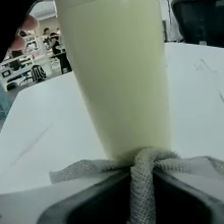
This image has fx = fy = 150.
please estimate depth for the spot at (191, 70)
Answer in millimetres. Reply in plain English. The estimated depth of the spot at (191, 70) from the camera is 329 millimetres.
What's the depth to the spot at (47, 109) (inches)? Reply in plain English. The spot at (47, 109) has a depth from the camera of 13.8 inches.
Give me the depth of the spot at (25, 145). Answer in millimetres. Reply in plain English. The camera sees the spot at (25, 145) at a depth of 250 millimetres.
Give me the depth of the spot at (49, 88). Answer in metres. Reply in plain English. The spot at (49, 88) has a depth from the camera of 0.485 metres.
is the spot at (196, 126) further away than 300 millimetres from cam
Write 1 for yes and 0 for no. 0
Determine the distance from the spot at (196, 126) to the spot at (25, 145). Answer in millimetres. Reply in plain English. The spot at (25, 145) lies at a distance from the spot at (196, 126) of about 266 millimetres.
